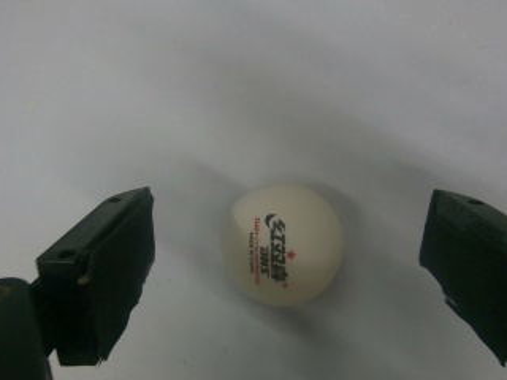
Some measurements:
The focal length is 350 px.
The camera is separated from the white table tennis ball by 9.6 centimeters.
The true width of the white table tennis ball is 3.6 centimeters.
